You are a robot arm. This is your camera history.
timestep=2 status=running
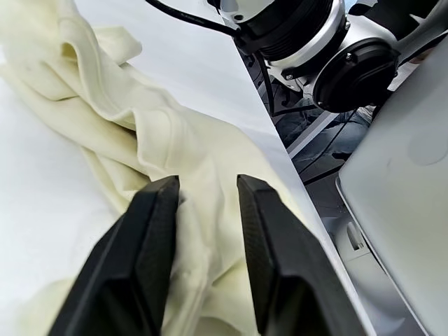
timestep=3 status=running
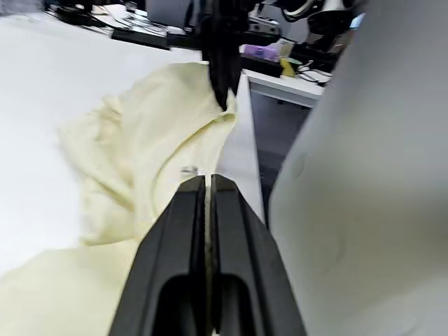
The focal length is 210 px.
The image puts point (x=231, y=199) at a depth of 7.3 cm.
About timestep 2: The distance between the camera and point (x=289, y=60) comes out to 16.2 cm.
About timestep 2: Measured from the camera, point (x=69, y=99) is 13.0 cm away.
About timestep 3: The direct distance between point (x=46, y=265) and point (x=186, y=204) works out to 13.3 cm.
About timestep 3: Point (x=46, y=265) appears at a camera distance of 13.9 cm.
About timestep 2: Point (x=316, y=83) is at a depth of 17.7 cm.
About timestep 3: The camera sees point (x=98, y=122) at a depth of 25.0 cm.
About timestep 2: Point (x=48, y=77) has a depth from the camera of 12.5 cm.
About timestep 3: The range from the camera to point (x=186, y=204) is 7.2 cm.
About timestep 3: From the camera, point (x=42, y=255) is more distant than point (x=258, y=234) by 8.3 cm.
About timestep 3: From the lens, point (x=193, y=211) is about 6.9 cm away.
